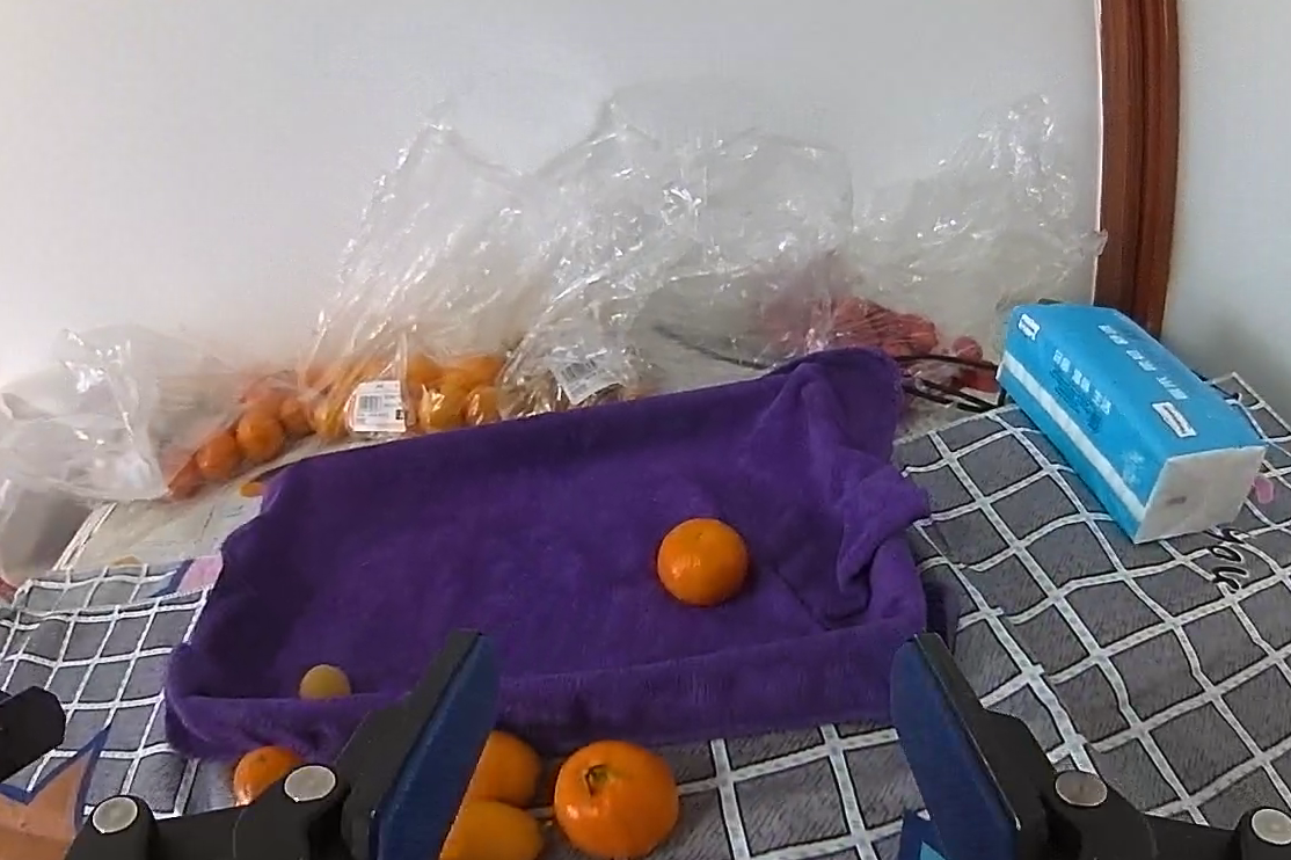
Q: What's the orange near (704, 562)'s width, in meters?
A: Somewhere near 0.040 m.
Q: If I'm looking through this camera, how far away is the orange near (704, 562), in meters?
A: The orange near (704, 562) sits about 0.307 m away.
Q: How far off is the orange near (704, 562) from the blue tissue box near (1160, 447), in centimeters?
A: I'd say 21.6 cm.
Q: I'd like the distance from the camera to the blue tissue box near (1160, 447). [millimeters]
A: Roughly 277 mm from the viewpoint.
